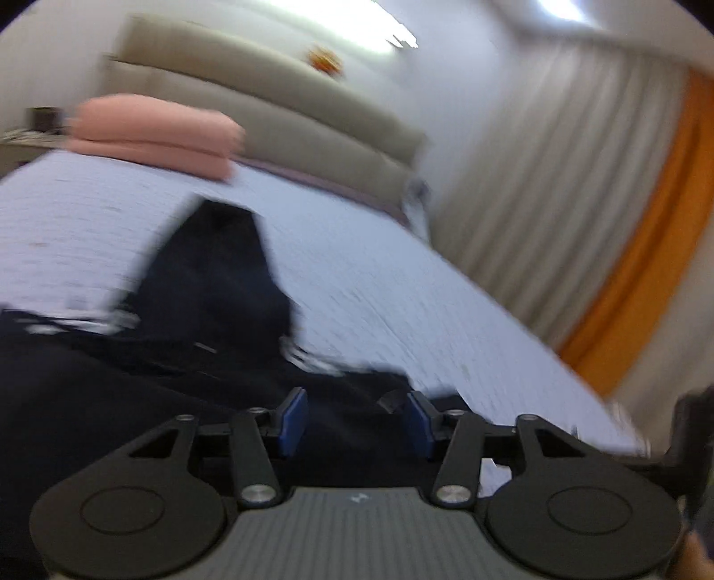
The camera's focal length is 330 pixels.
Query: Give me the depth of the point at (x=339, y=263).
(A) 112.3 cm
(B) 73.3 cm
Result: (B) 73.3 cm
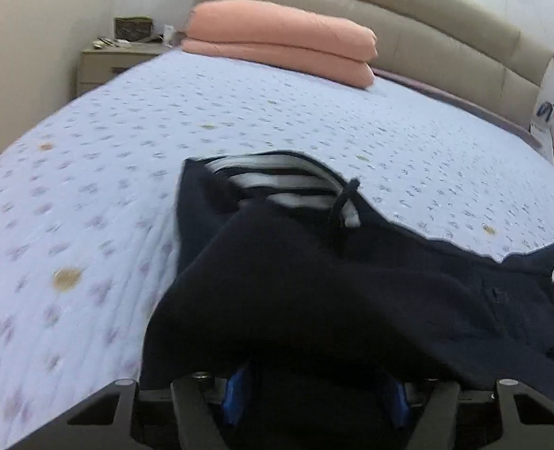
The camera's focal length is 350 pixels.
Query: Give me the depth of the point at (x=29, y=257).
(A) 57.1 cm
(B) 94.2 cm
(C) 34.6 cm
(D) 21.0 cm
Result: (D) 21.0 cm
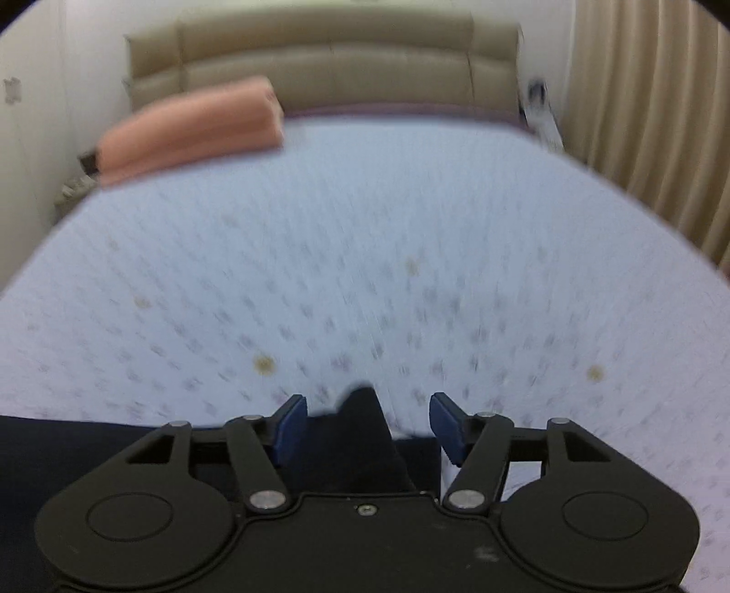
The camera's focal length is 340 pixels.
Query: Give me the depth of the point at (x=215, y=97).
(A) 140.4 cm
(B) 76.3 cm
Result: (B) 76.3 cm
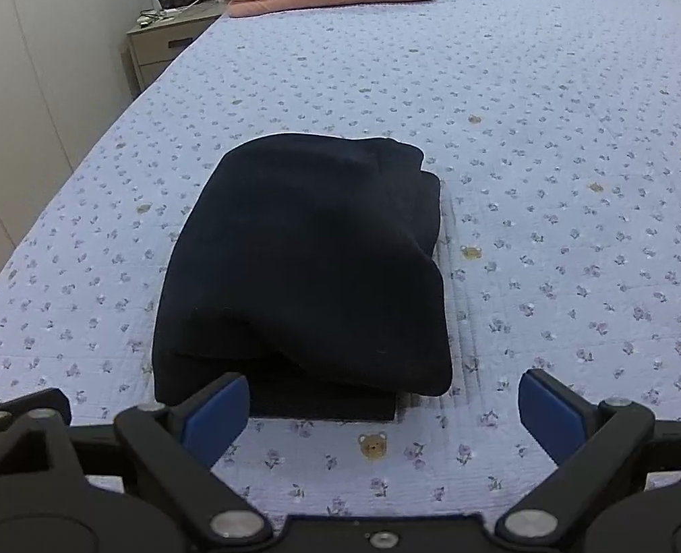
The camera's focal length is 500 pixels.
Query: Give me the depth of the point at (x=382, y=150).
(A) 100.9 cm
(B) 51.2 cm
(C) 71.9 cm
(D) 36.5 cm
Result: (B) 51.2 cm
